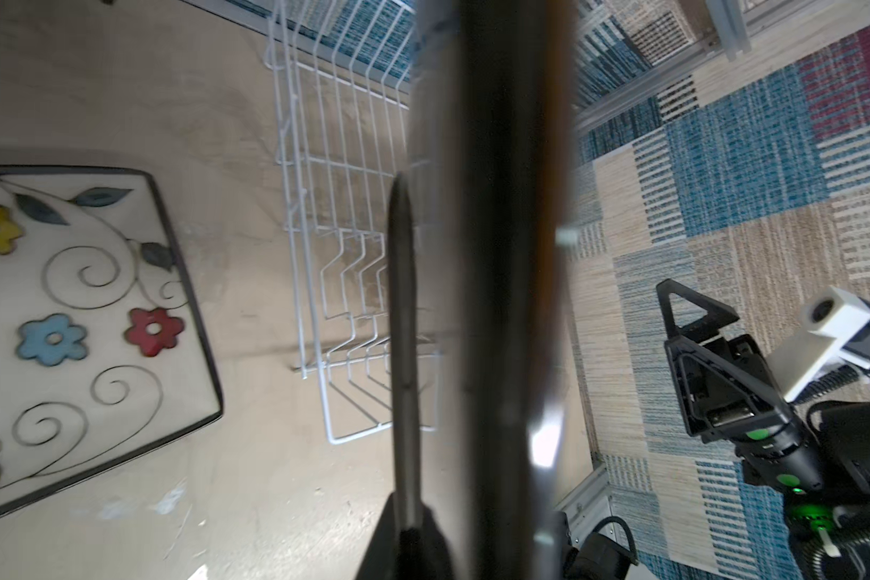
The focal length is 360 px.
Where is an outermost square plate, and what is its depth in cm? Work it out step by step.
Position in the image: (83, 366)
Edges: (86, 167), (86, 478)
Span in pixels = 478 - 167 = 311 px
True span ≈ 22.1 cm
Distance = focal length · true span / span in pixels = 360 · 22.1 / 311 = 25.6 cm
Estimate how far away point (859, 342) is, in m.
0.272
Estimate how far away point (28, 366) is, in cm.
24.5
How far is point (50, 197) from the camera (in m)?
0.265
